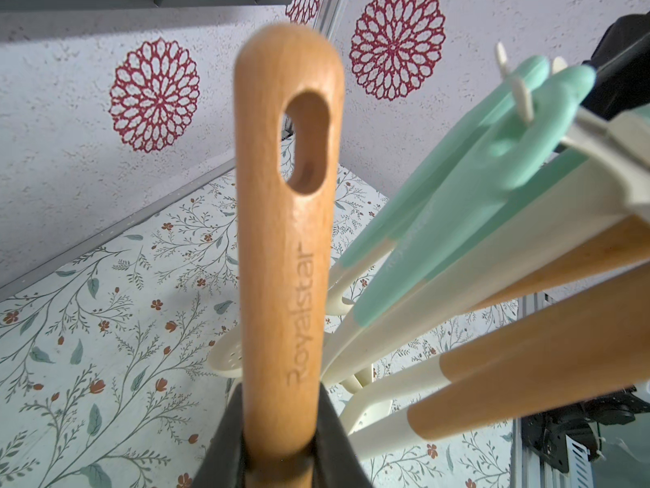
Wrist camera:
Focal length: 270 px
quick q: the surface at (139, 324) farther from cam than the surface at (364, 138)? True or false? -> False.
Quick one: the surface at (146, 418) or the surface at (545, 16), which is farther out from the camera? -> The surface at (545, 16).
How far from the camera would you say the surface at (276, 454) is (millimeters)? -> About 64mm.
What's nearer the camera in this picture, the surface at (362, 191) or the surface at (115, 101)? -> The surface at (115, 101).
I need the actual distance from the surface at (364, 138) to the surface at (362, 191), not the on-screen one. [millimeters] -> About 163mm.
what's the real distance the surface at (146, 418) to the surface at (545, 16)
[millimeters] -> About 851mm.
